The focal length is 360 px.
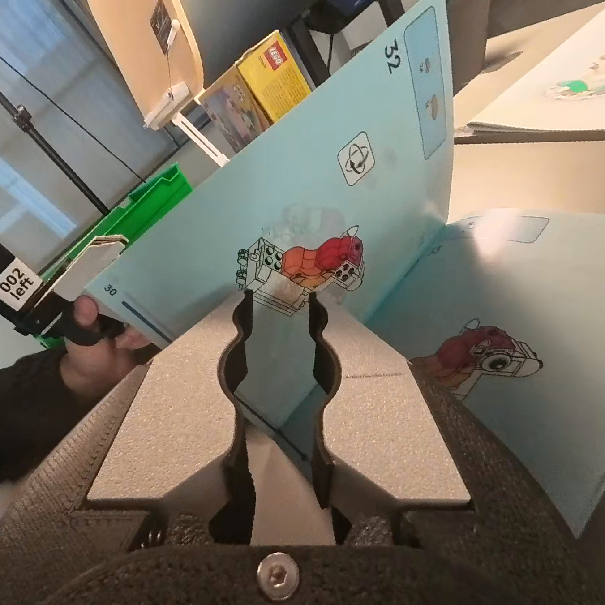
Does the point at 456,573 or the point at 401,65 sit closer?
the point at 456,573

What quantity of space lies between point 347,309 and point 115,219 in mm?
572

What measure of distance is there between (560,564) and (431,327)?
135 mm

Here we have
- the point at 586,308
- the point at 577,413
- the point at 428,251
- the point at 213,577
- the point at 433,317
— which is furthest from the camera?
the point at 428,251

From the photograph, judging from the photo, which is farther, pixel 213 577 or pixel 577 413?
pixel 577 413

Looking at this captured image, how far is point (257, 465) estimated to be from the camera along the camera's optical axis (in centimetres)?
18.3

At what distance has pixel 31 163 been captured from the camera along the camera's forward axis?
2.470 m

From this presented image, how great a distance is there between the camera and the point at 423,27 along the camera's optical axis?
6.05 inches

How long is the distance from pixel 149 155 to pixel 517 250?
3.004 m

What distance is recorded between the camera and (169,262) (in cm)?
12.2

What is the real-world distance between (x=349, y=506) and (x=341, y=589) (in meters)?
0.024

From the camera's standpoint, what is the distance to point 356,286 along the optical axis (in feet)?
0.624

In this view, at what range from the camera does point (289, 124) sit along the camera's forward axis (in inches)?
5.29

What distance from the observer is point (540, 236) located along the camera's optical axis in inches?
7.57

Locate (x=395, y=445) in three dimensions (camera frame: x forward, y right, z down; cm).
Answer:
(7.3, 1.9, 2.9)

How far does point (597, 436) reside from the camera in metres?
0.120

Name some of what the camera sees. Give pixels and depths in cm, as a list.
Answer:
- upright pages (294, 175): 14.2 cm

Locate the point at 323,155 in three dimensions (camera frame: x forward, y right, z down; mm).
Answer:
(147, 7, -57)
